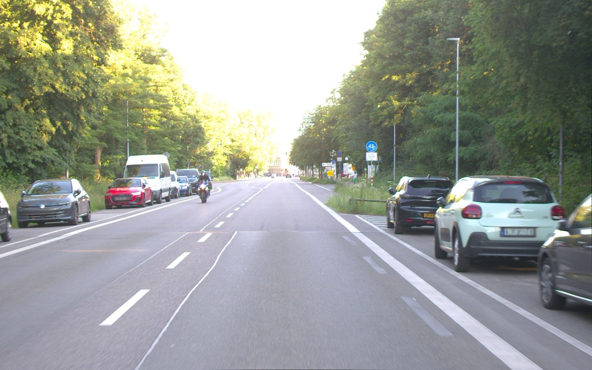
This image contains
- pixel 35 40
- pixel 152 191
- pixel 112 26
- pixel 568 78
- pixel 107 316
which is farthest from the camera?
pixel 112 26

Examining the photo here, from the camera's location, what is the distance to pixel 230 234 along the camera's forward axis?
2460cm

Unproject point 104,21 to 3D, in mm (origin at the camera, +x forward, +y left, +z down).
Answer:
(56937, 10231, -8540)

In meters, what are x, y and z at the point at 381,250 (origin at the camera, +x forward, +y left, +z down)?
(20.43, -1.69, 1.33)

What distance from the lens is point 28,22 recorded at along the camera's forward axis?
5515 cm

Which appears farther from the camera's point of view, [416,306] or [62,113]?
[62,113]

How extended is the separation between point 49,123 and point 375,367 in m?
49.5

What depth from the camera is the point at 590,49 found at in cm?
2567

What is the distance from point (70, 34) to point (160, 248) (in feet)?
120

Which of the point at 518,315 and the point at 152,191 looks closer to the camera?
the point at 518,315

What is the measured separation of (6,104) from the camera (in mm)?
53564

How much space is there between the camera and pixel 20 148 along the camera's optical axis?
179ft

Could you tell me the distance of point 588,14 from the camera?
2246 cm

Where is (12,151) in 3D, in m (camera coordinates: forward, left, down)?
(55.21, 14.71, -1.54)

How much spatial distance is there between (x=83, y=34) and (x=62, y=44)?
143 centimetres

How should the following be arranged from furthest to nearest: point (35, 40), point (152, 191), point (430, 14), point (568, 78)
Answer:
point (430, 14)
point (35, 40)
point (152, 191)
point (568, 78)

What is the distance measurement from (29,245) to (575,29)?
1434 centimetres

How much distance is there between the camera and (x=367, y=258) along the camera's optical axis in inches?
726

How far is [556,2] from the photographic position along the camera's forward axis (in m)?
23.4

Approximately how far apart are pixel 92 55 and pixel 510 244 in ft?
144

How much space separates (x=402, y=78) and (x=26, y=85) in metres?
28.4

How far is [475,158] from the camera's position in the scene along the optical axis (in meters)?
67.8

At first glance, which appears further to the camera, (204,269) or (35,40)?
(35,40)
